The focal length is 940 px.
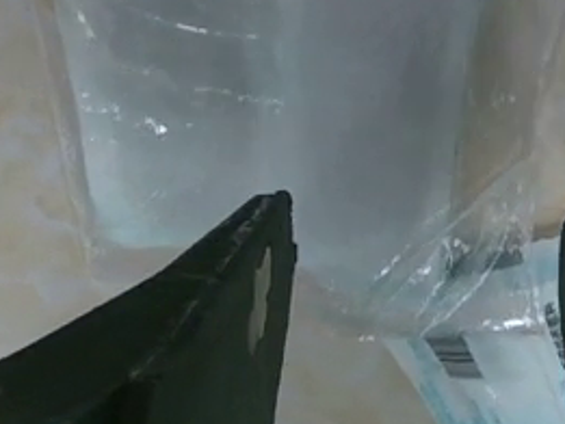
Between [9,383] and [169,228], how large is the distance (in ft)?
0.356

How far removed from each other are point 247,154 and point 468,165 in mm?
39

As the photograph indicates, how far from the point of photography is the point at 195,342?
3.66 inches

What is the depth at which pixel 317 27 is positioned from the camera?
0.457 ft

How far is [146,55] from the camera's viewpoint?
5.94 inches

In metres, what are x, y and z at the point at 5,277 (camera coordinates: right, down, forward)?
(-0.057, 0.013, 0.211)

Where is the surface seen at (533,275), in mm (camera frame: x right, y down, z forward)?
(49, 13, 181)

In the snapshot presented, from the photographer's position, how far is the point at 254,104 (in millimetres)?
155

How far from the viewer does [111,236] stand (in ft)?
0.638

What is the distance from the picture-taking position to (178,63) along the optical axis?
151mm

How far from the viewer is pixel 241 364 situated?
0.113 metres

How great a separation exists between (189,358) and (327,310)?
11.3 centimetres

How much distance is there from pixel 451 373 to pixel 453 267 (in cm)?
3.4

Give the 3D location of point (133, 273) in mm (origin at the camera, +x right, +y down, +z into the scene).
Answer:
(-30, 12, 202)

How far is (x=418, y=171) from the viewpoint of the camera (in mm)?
167

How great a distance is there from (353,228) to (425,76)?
0.044m

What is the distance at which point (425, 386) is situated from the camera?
214mm
